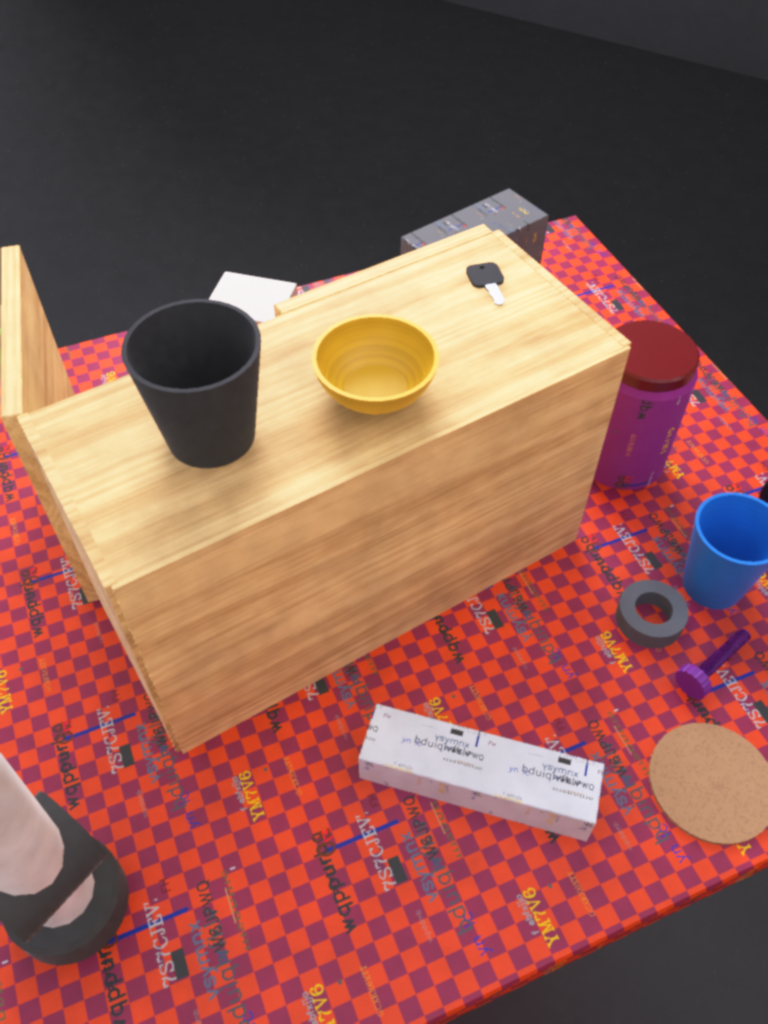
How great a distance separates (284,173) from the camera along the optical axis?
2859mm

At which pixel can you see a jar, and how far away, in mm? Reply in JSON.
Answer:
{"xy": [648, 404], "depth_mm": 778}

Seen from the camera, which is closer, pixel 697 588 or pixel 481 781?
pixel 481 781

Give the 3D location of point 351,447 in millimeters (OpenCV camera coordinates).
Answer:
(-21, -42, 594)

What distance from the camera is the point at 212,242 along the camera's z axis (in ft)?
8.648

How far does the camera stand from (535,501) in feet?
2.430

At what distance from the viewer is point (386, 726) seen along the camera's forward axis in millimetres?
683

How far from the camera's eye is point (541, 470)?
0.709 m

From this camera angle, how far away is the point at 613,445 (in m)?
0.829

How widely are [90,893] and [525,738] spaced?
13.28 inches

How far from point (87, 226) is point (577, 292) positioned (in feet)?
6.726

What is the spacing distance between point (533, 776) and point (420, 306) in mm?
358

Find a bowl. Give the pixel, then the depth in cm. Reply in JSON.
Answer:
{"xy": [375, 362], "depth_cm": 63.7}

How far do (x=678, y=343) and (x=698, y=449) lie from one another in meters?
0.157

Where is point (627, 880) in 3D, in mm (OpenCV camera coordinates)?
(175, 265, 652)

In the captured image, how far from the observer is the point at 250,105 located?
3.117m

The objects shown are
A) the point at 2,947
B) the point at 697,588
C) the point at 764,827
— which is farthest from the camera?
the point at 697,588

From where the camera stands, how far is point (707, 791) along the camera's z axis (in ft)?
2.257

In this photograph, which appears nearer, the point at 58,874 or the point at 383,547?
the point at 58,874
